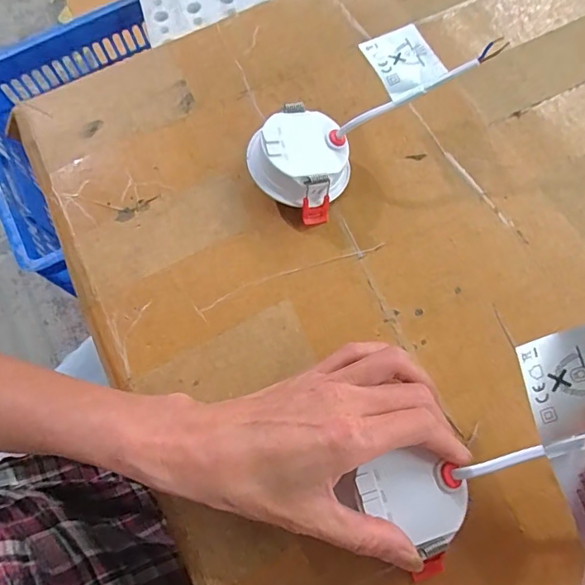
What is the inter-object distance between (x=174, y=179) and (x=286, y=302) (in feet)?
0.41

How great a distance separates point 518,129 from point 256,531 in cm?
32.6

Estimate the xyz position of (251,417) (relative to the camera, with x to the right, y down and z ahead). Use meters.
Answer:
(-0.020, 0.061, 0.230)

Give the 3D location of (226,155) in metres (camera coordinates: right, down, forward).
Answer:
(-0.049, -0.102, 0.354)

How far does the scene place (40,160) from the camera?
0.35 metres

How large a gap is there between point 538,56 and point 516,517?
33.2cm

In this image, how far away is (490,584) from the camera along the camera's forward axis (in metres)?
0.25

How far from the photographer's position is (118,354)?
0.989 feet

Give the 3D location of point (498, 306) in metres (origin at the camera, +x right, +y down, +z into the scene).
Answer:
(0.132, 0.009, 0.304)

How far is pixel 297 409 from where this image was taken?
8.90 inches

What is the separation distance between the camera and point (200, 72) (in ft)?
1.22

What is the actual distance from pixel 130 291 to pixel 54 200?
0.10 meters

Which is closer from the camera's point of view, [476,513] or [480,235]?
[476,513]

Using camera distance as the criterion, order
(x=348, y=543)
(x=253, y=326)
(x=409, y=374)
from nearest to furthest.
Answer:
(x=348, y=543) < (x=409, y=374) < (x=253, y=326)

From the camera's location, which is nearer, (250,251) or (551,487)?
(551,487)

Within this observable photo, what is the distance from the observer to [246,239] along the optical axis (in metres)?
0.33

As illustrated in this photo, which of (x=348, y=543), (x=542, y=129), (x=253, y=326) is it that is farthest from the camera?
(x=542, y=129)

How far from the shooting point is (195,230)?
33.0 cm

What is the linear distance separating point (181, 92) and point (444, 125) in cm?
20.3

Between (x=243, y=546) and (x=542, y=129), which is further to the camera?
(x=542, y=129)

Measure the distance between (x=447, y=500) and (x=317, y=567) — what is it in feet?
0.26

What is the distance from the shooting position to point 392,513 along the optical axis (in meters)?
0.24

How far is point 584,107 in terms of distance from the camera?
349mm
